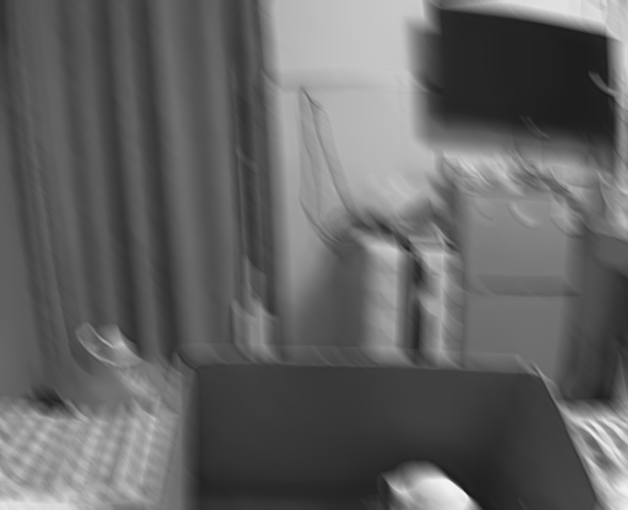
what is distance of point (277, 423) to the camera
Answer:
0.36 metres
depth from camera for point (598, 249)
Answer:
2.02 metres
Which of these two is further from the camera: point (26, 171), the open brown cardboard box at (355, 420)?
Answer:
point (26, 171)
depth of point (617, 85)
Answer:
2.07 metres
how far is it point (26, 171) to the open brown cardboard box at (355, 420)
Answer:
2.02 metres
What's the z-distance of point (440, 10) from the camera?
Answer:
1.98 metres
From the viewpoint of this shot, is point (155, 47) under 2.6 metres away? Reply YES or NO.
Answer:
YES
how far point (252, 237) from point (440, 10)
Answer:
1.10 metres
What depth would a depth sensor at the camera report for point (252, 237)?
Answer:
2.21 metres
